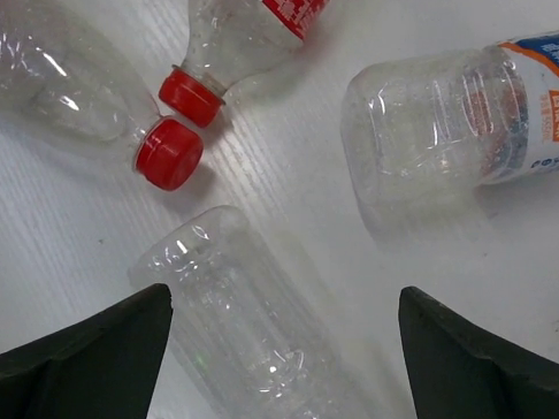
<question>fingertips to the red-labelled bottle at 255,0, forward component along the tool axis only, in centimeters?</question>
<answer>about 13.9 centimeters</answer>
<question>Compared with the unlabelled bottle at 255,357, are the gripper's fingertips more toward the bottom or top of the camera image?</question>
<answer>top</answer>
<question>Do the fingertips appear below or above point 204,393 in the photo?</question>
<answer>above</answer>
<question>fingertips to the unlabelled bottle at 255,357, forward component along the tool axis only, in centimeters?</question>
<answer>about 2.5 centimeters</answer>
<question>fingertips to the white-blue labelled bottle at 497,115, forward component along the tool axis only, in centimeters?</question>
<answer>about 8.6 centimeters</answer>
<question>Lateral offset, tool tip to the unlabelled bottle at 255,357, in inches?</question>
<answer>left: 0.7 inches</answer>
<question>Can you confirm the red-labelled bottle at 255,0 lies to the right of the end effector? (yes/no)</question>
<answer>no</answer>
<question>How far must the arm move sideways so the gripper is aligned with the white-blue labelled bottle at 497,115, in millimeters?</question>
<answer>right: 91 millimeters</answer>
